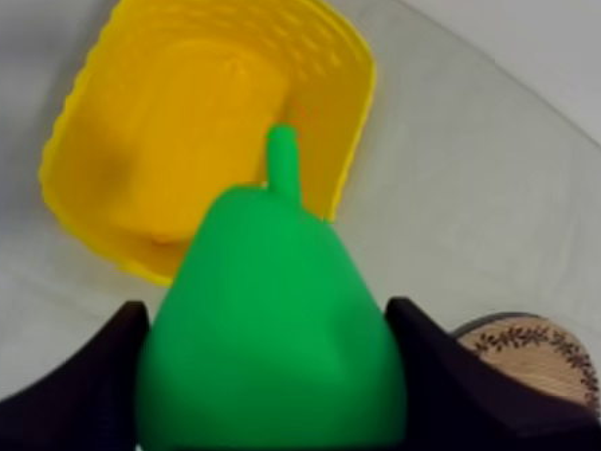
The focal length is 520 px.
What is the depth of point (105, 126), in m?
0.369
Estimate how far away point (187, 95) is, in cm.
42.7
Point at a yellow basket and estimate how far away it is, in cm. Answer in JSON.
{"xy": [228, 57], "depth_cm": 43.0}
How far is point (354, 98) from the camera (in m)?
0.362
